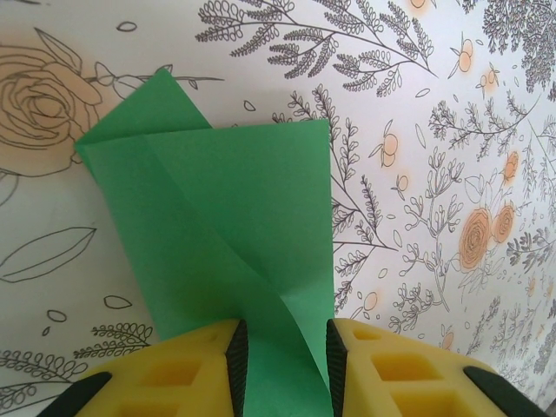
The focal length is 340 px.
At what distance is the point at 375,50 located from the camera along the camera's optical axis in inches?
4.95

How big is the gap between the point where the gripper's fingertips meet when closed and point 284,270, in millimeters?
22

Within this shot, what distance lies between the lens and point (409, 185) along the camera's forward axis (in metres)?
0.15

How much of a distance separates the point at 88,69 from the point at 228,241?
0.05m

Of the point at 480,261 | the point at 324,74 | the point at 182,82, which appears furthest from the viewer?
the point at 480,261

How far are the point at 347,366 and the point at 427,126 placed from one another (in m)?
0.12

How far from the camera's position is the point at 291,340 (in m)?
0.11

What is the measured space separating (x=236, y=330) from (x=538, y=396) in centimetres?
45.3

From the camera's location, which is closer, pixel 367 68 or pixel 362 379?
pixel 362 379

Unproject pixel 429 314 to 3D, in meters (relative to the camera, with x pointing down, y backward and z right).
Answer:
(0.059, -0.188, 0.083)

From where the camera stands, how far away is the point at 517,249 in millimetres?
252

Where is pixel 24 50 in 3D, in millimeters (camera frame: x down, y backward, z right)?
(-32, -67, -51)

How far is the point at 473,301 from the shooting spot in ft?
0.73

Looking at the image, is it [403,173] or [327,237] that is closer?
[327,237]

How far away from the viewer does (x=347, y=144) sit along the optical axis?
0.13 m

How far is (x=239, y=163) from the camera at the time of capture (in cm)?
9.6

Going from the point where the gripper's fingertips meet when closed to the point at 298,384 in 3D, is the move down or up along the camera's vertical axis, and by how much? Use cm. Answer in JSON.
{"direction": "down", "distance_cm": 2.7}

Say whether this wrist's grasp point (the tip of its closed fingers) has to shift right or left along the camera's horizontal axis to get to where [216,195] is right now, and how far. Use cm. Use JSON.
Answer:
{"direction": "left", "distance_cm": 2.0}

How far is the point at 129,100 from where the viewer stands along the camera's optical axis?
80mm

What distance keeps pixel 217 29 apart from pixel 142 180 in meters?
0.04

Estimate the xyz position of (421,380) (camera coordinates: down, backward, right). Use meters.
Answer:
(0.034, -0.066, 0.028)

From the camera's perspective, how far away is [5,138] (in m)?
0.07

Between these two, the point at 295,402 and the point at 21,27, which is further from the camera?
the point at 295,402

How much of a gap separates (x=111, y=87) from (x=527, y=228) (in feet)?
0.97

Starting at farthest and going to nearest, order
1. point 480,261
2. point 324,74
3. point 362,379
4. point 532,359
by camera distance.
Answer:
point 532,359
point 480,261
point 324,74
point 362,379

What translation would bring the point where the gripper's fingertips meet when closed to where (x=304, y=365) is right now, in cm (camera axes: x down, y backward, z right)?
(1.9, -2.1, 0.6)

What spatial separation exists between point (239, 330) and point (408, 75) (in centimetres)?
12.0
